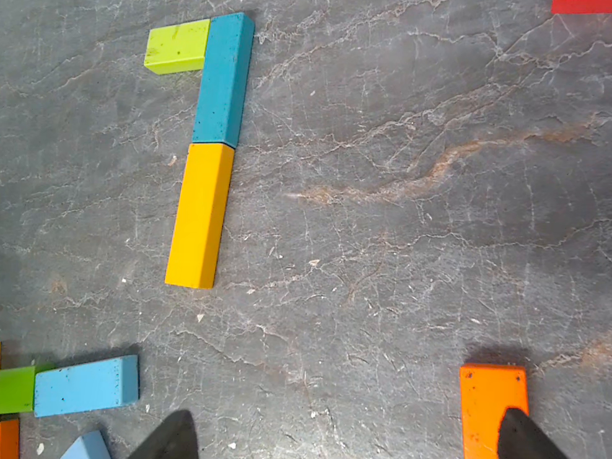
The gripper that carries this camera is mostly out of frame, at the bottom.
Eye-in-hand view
Depth aside, aligning with the blue block located at [231, 30] needs a move of 8.5 centimetres to the left and 6.0 centimetres up.
Along where the gripper points, the separation between its tips and the blue block located at [231, 30] is 25.3 centimetres.
The gap from the gripper tips to the orange bar located at [492, 384] is around 11.9 centimetres.
